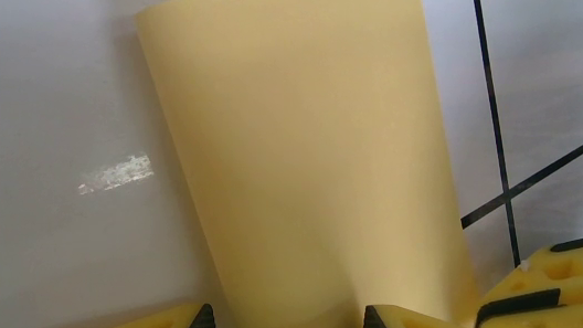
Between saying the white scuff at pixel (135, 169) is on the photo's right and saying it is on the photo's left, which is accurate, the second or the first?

the second

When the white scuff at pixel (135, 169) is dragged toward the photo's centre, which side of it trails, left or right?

left

